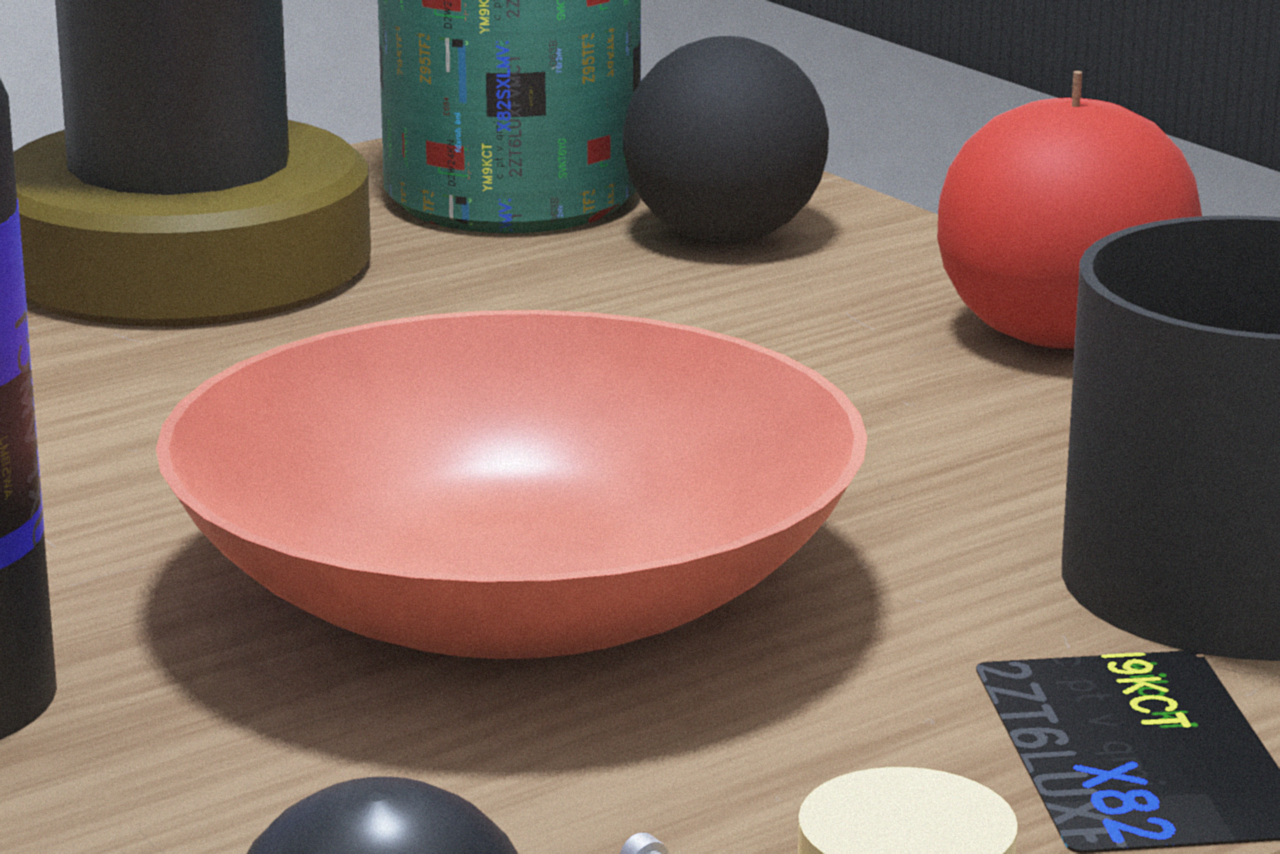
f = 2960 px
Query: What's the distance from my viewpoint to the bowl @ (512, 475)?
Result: 768 millimetres
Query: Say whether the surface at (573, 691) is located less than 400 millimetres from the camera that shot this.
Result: No
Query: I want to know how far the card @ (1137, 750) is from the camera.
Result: 645 millimetres
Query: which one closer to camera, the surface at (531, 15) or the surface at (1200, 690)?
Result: The surface at (1200, 690)
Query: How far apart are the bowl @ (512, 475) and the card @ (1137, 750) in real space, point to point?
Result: 196 millimetres
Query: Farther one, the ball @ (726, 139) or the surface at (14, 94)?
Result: The surface at (14, 94)
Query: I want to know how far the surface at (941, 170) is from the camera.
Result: 3970 millimetres
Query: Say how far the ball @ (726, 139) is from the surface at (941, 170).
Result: 3079 millimetres
